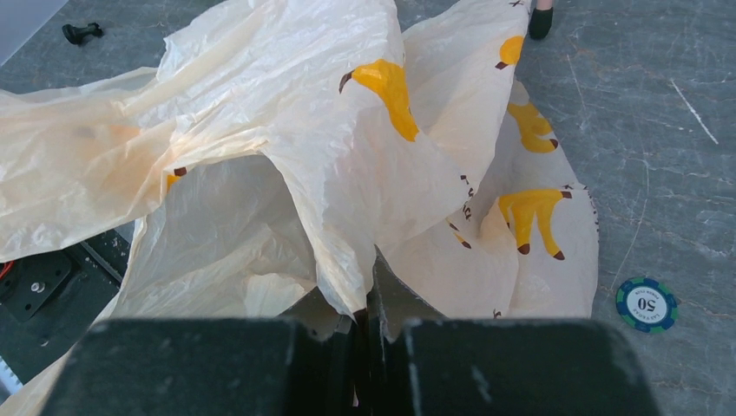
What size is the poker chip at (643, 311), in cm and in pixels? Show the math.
Actual size ≈ 4.0 cm
Edges: (636, 329), (657, 281)
Apparent size = sqrt((657 - 636)^2 + (329 - 281)^2) = 52 px
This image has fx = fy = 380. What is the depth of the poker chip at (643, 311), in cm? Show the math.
Depth = focal length * actual size / apparent size = 380 * 4.0 / 52 = 29.2 cm
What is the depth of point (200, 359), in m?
0.031
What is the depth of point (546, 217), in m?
0.274
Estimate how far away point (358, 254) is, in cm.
9.8
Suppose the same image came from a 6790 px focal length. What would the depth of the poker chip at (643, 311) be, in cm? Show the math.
Depth = focal length * actual size / apparent size = 6790 * 4.0 / 52 = 522.3 cm
